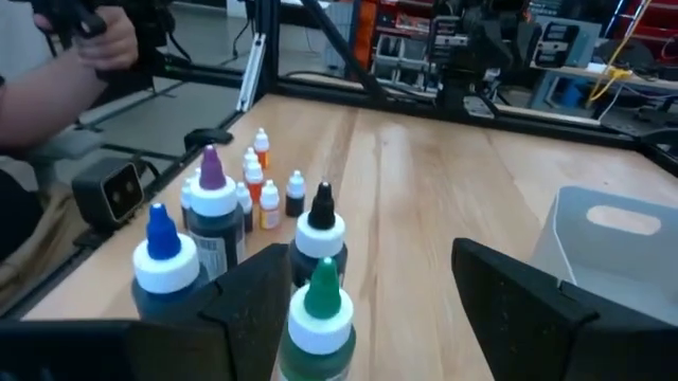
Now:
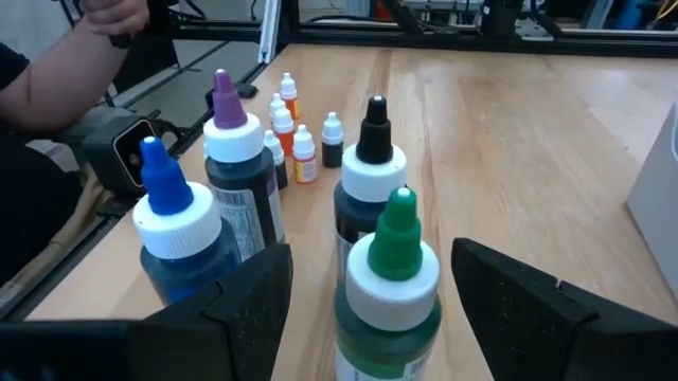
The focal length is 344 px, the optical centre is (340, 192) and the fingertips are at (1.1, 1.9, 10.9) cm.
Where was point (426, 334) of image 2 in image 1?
[343, 358]
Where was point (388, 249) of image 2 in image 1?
[317, 297]
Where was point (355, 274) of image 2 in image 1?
[294, 313]
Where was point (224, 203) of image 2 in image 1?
[200, 248]
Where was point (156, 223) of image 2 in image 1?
[150, 265]
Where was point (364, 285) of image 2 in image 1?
[300, 320]
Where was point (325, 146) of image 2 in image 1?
[289, 199]
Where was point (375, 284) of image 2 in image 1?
[307, 320]
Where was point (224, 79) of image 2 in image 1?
[211, 154]
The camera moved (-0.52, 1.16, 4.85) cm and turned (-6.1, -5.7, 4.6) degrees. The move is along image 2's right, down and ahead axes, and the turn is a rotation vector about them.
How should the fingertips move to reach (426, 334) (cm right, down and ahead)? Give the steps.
Match in image 1: (343, 358)
Lens distortion: small
Without the rotation = (343, 358) rotated by (6.1, 5.7, -4.6) degrees = (388, 314)
Parallax in x = 388 − 426 = -38 px
Pixels from centre = 388 − 340 = 48 px
Depth = (focal length × move right − pixels from centre × move ahead) ÷ parallax = (344 × (-0.52) − 48 × 4.85) ÷ (-38) = (-178.88 − 232.8) ÷ (-38) = -411.68 ÷ (-38) = 10.8 cm
Right of the camera = (x − centre x) × depth ÷ focal length = (426 − 340) × 10.8 ÷ 344 = 2.7 cm
Down from the camera = (y − centre y) × depth ÷ focal length = (334 − 192) × 10.8 ÷ 344 = 4.5 cm
Offset = (right, down, depth) − fingertips = (2.7, 4.5, 10.8) − (1.1, 1.9, 10.9) = (1.6, 2.6, -0.1) cm
Between the fingers? no
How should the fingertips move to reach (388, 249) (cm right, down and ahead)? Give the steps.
Match in image 1: (317, 297)
Lens distortion: small
Without the rotation = (317, 297) rotated by (6.1, 5.7, -4.6) degrees = (358, 258)
Parallax in x = 358 − 388 = -30 px
Pixels from centre = 358 − 340 = 18 px
Depth = (focal length × move right − pixels from centre × move ahead) ÷ parallax = (344 × (-0.52) − 18 × 4.85) ÷ (-30) = (-178.88 − 87.3) ÷ (-30) = -266.18 ÷ (-30) = 8.9 cm
Right of the camera = (x − centre x) × depth ÷ focal length = (388 − 340) × 8.9 ÷ 344 = 1.2 cm
Down from the camera = (y − centre y) × depth ÷ focal length = (249 − 192) × 8.9 ÷ 344 = 1.5 cm
Offset = (right, down, depth) − fingertips = (1.2, 1.5, 8.9) − (1.1, 1.9, 10.9) = (0.1, -0.4, -2.0) cm
Between the fingers? maybe
